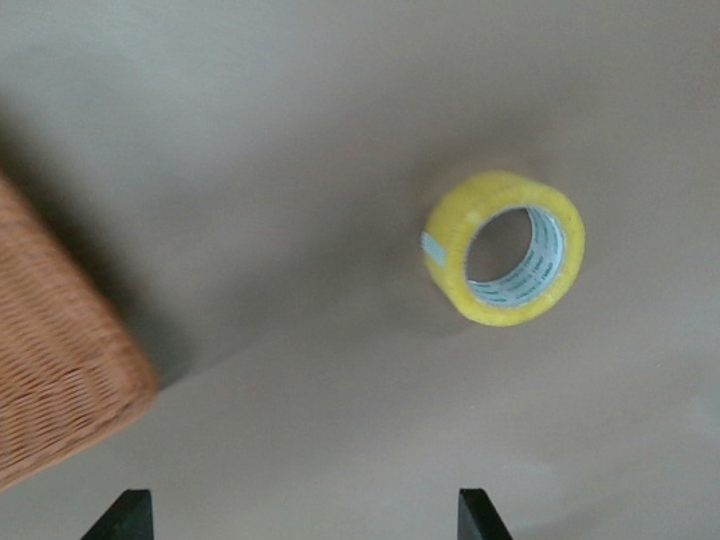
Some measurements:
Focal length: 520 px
Query: What would it take, sideways and vertically, for the arm to point at the tape at (510, 299), in cm? Format: JSON Positive means right and down.
Result: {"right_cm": 14.6, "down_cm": -4.4}
Query: Check the distance from my fingertips to the brown basket at (27, 371). I need it in cm. Format: JSON
Result: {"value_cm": 32.2}
Query: How far ahead of the fingertips is the tape at (510, 299), measured along the gripper's pointing direction, in cm? Format: JSON
Result: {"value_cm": 25.6}
